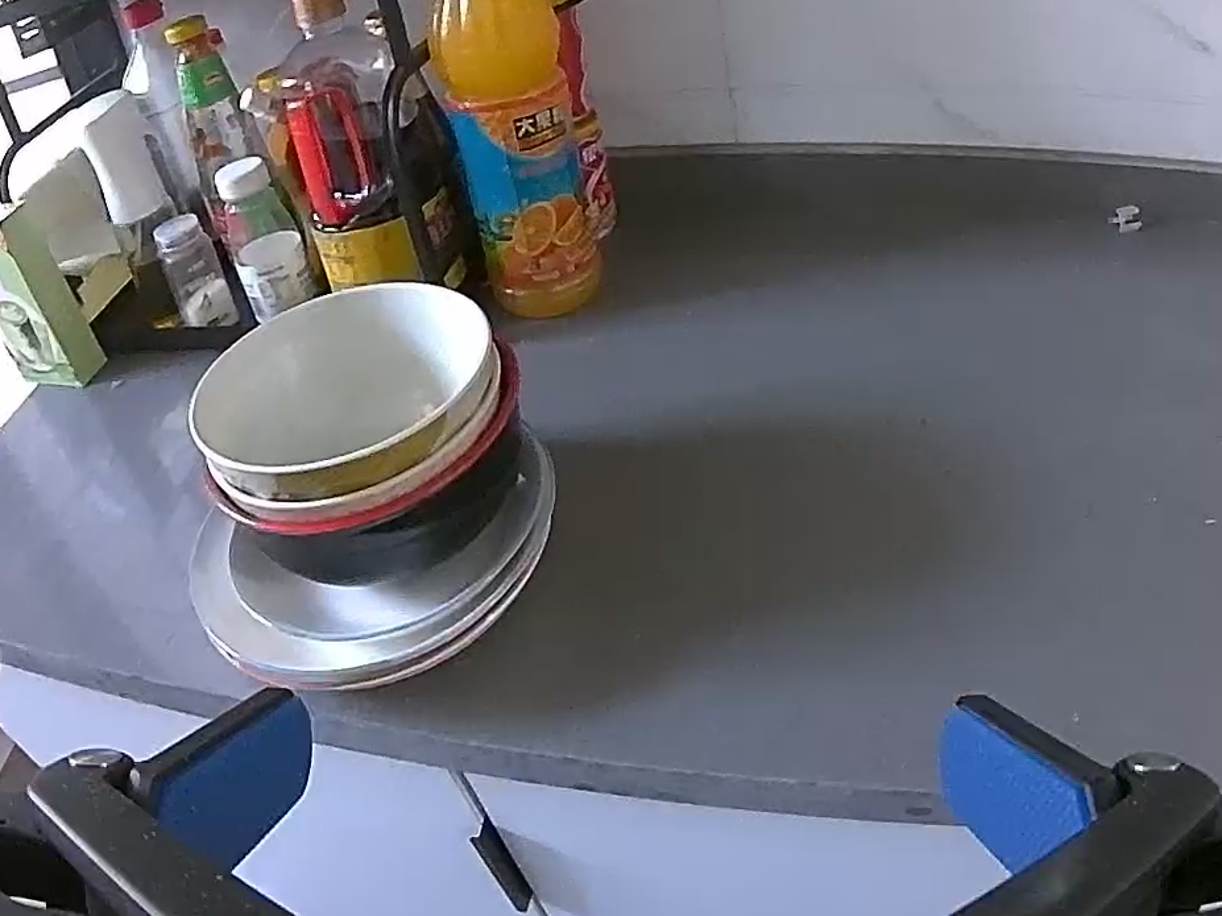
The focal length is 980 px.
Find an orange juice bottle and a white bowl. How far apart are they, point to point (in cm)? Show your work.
Orange juice bottle: at (496, 29), depth ≈ 56.7 cm
White bowl: at (342, 393), depth ≈ 52.3 cm
Gap across the image ≈ 24.3 cm
Depth gap = 56.7 - 52.3 = 4.4 cm
Total distance = √(gap across the image² + depth gap²) = √(24.3² + 4.4²) = 24.7 cm
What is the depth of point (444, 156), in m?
0.673
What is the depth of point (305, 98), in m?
0.596
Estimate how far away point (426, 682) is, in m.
0.482
